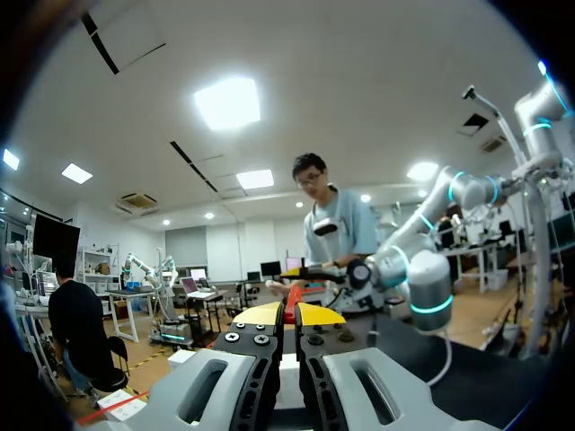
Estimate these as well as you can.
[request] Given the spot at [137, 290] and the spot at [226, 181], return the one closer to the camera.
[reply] From the camera's viewpoint, the closer of the spot at [137, 290] and the spot at [226, 181] is the spot at [137, 290].
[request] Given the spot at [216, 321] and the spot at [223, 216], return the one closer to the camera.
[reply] From the camera's viewpoint, the closer of the spot at [216, 321] and the spot at [223, 216] is the spot at [216, 321].
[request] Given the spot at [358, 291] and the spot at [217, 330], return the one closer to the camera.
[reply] From the camera's viewpoint, the closer of the spot at [358, 291] and the spot at [217, 330] is the spot at [358, 291].
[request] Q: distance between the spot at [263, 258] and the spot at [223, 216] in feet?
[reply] The distance from the spot at [263, 258] to the spot at [223, 216] is 5.0 ft.
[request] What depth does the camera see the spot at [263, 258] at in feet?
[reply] The z-distance from the camera to the spot at [263, 258] is 16.5 ft.
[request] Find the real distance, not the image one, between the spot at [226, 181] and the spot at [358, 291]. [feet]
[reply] The spot at [358, 291] lies at a distance from the spot at [226, 181] of about 10.7 ft.
